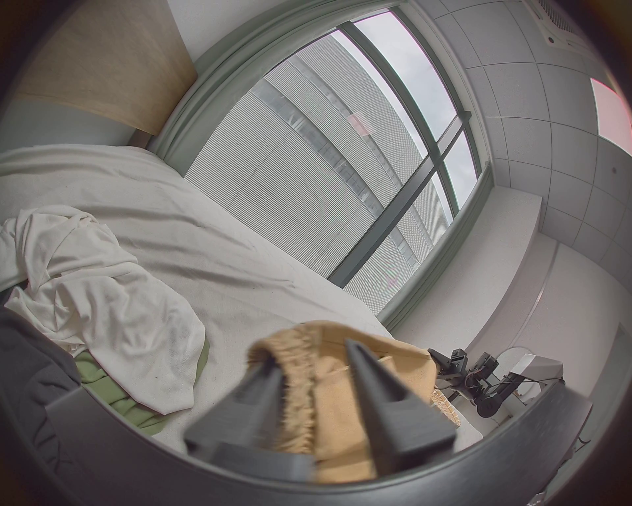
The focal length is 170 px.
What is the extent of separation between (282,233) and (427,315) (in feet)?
5.963

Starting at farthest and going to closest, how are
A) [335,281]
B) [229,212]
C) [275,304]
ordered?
[335,281]
[229,212]
[275,304]

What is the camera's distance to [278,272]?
66.3 cm

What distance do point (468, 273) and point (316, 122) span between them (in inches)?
85.68

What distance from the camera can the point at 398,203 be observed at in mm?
1380

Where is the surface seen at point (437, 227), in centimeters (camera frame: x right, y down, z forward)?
(136.8, -28.1, 164.5)

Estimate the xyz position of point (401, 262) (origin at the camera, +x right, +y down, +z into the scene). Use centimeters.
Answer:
(87.5, 9.1, 160.5)

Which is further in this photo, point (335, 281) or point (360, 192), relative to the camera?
point (335, 281)

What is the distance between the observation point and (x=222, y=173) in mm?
880

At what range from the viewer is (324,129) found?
0.994m

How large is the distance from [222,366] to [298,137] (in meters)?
1.178

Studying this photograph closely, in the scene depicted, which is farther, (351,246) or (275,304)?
(351,246)

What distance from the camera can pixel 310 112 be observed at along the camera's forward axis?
91.8 cm

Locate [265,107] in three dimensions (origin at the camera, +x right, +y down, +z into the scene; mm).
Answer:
(-296, -879, 816)

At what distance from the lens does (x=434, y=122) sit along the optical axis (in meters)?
1.258

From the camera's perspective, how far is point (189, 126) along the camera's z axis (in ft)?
2.005

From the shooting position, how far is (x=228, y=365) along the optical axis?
201mm

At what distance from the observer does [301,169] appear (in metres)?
1.051

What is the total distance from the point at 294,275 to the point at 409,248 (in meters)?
1.322

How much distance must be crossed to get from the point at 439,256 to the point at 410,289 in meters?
0.509

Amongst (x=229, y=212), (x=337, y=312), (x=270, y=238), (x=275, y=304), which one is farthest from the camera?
(x=270, y=238)

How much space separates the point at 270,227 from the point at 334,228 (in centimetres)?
49.6

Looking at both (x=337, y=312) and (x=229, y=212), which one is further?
(x=229, y=212)
